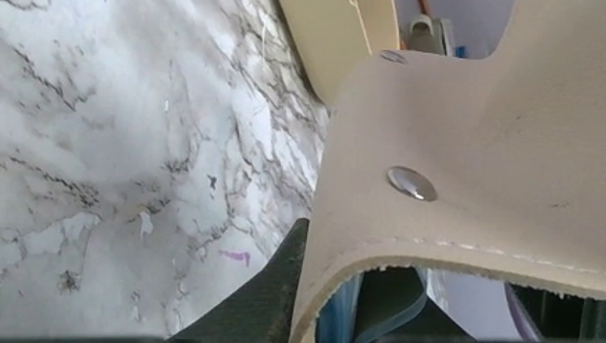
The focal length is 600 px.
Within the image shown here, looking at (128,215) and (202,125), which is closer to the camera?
(128,215)

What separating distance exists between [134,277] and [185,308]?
30 mm

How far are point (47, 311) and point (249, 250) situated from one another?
0.375ft

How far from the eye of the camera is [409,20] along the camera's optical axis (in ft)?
2.062

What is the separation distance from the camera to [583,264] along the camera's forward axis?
0.069 meters

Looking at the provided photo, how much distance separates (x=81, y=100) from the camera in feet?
0.578

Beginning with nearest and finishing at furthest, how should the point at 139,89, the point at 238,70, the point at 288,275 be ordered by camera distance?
1. the point at 288,275
2. the point at 139,89
3. the point at 238,70

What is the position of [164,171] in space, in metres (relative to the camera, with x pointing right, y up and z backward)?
(-0.046, 0.000, -0.211)

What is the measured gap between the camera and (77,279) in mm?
168

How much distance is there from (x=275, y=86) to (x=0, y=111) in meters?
0.174

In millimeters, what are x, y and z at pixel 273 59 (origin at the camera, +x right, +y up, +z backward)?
(-15, 58, -313)

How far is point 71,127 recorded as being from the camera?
0.171 m

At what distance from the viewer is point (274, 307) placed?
90 mm

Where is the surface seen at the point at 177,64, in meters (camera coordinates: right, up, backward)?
(-0.045, 0.039, -0.225)

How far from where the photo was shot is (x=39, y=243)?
15.7 centimetres

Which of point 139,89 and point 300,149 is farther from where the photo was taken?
point 300,149

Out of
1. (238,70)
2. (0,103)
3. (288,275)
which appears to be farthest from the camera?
(238,70)

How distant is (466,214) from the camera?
0.266ft

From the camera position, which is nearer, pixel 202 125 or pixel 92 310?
pixel 92 310

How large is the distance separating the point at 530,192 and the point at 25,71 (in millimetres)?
128

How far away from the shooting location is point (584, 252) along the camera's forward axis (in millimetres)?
72

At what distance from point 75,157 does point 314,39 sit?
0.600 ft
